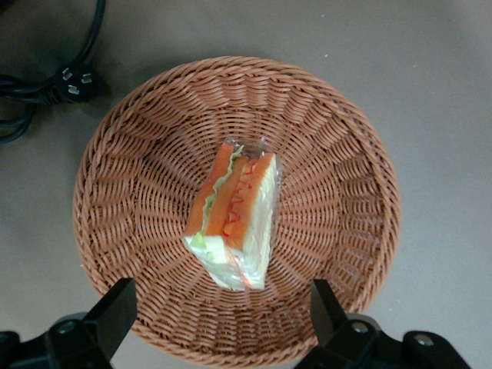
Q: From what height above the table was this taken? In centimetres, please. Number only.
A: 30.9
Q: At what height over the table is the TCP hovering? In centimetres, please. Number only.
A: 16.0
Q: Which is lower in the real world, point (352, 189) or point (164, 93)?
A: point (352, 189)
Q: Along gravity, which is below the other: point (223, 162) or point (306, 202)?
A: point (306, 202)
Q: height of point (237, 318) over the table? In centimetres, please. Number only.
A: 2.2
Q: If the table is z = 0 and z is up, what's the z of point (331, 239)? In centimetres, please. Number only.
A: 1.6
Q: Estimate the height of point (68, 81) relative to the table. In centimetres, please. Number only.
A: 3.0
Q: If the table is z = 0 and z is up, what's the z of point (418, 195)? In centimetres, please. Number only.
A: 0.0
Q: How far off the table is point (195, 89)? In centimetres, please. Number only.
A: 4.1
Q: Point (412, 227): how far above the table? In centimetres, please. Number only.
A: 0.0
